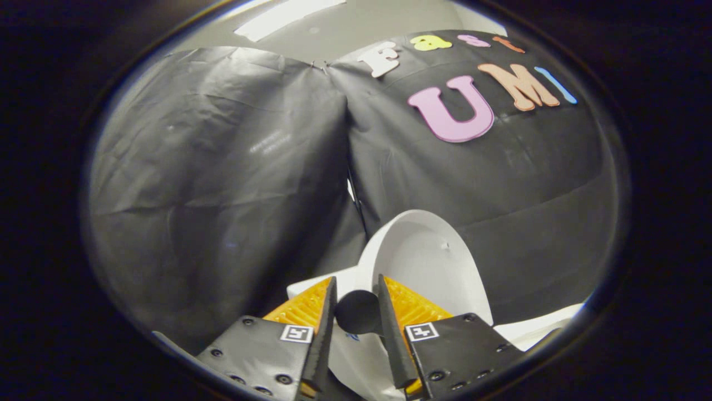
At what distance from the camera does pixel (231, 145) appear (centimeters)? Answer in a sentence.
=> From the look of it, pixel (231, 145) is 39.0 cm from the camera.
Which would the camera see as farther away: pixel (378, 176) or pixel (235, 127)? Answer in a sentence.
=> Of pixel (378, 176) and pixel (235, 127), the one farther from the camera is pixel (378, 176).
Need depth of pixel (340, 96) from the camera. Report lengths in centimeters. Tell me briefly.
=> The camera is separated from pixel (340, 96) by 73.7 cm.
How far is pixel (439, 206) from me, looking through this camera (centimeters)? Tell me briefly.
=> The z-distance from the camera to pixel (439, 206) is 56.0 cm.
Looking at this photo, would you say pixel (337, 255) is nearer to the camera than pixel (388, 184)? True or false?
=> True
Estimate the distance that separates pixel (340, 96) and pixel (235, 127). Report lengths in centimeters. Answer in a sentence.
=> The segment joining pixel (340, 96) and pixel (235, 127) has a length of 56.1 cm.
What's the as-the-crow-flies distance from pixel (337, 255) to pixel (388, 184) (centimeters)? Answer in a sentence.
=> The vector from pixel (337, 255) to pixel (388, 184) has a length of 33.6 cm.
